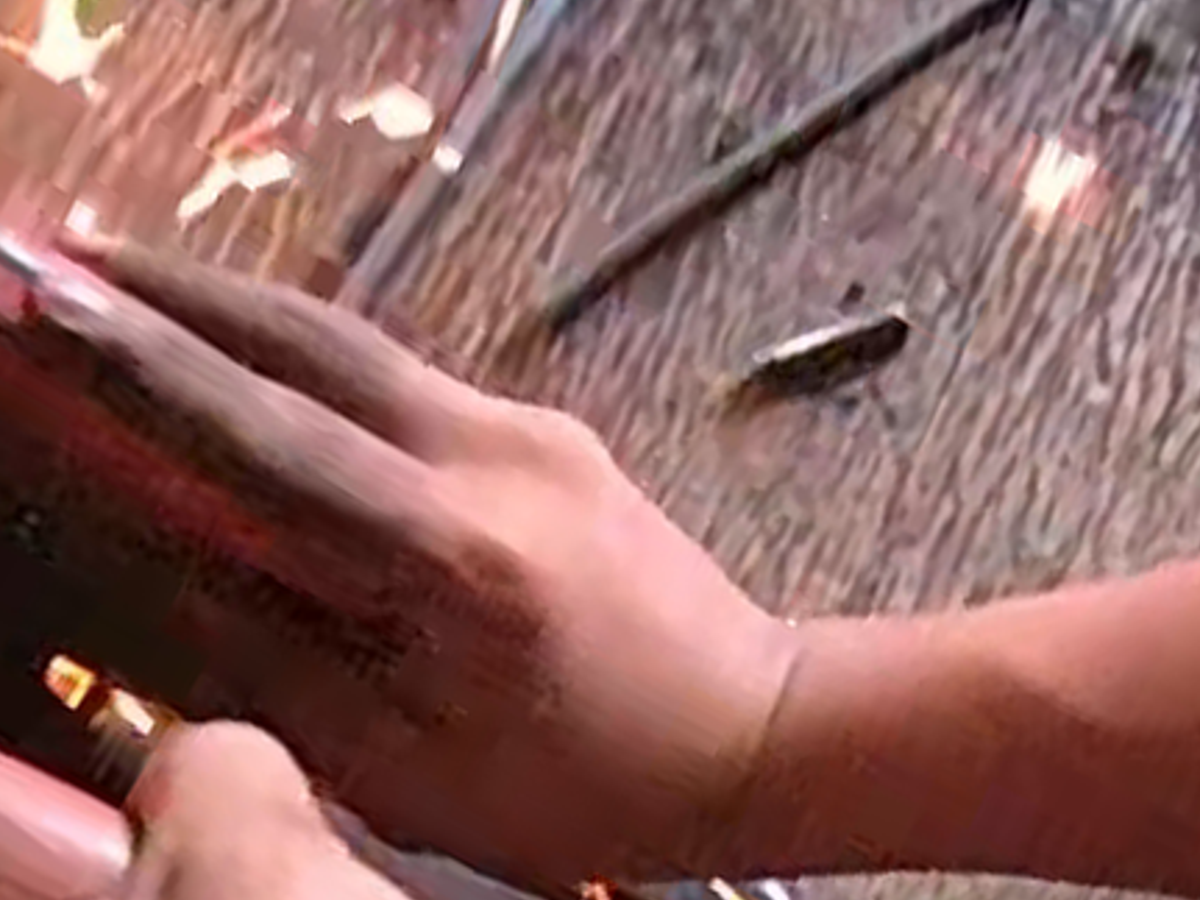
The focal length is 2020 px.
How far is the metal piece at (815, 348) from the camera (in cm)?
75.0
